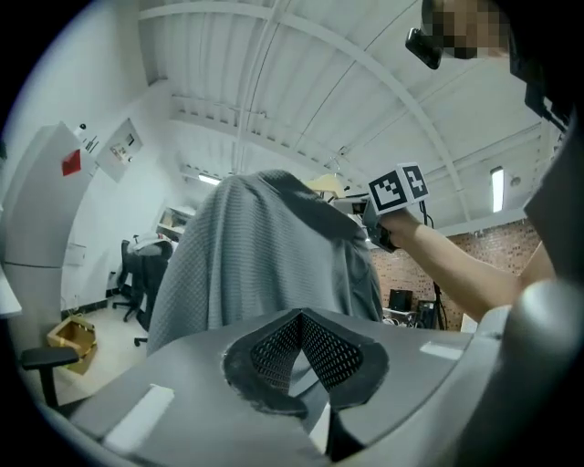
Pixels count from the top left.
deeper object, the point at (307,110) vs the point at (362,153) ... The point at (362,153)
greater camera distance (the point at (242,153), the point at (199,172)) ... The point at (199,172)
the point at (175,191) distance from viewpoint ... 2.57 metres
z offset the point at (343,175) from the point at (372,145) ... 0.69 metres
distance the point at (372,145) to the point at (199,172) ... 3.51 metres
